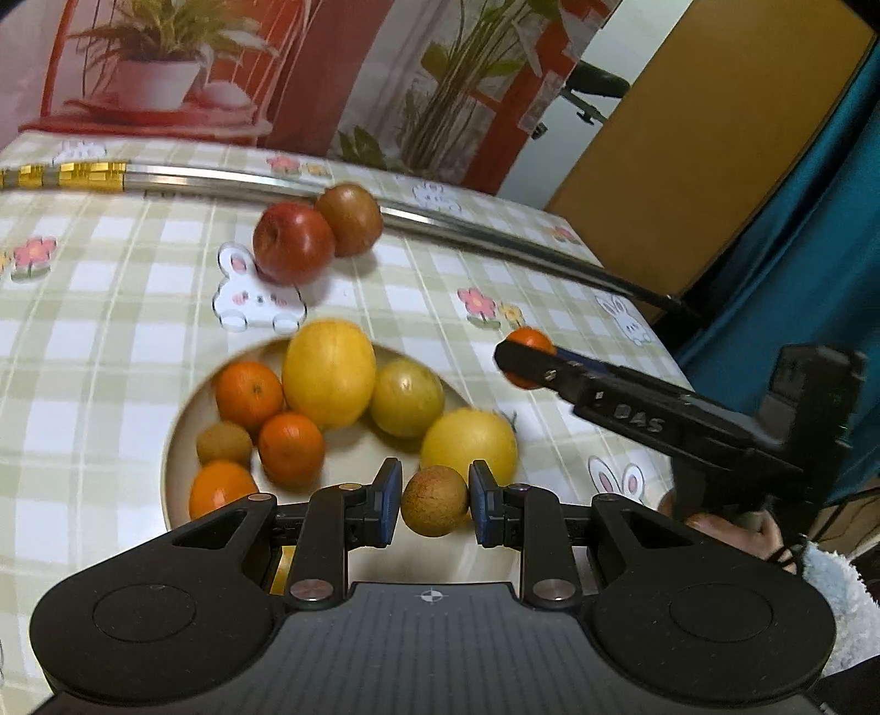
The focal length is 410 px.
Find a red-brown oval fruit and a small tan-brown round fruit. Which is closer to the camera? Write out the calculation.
Red-brown oval fruit: pixel (350, 209), depth ~ 30.6 cm
Small tan-brown round fruit: pixel (435, 495), depth ~ 13.7 cm
Compare the depths: 13.7 < 30.6
Closer to the camera: small tan-brown round fruit
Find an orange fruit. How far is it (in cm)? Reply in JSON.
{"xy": [221, 482], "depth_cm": 15.7}
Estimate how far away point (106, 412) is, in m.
0.176
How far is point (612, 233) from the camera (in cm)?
68.1
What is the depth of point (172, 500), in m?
0.152
